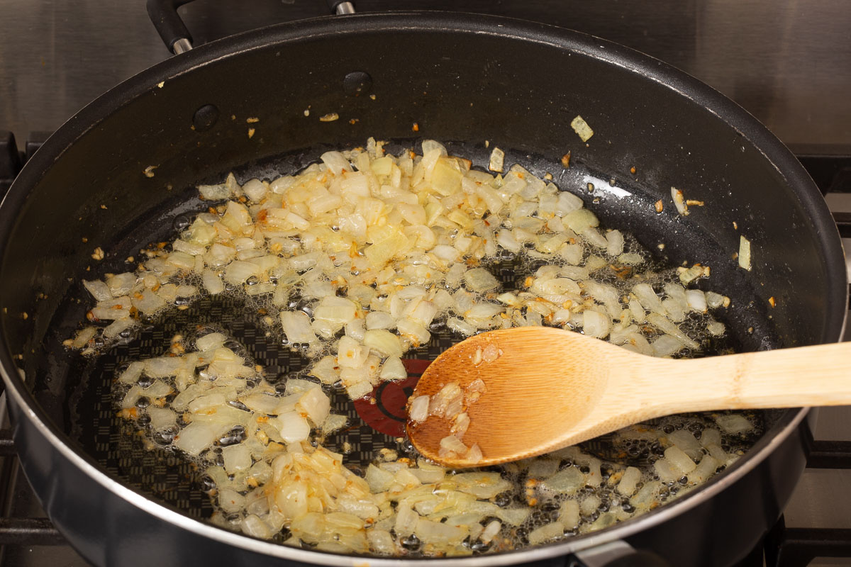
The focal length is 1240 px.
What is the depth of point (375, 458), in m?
0.349
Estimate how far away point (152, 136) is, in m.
0.387
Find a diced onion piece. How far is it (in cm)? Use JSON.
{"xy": [199, 436], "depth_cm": 34.8}
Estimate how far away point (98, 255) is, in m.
0.392
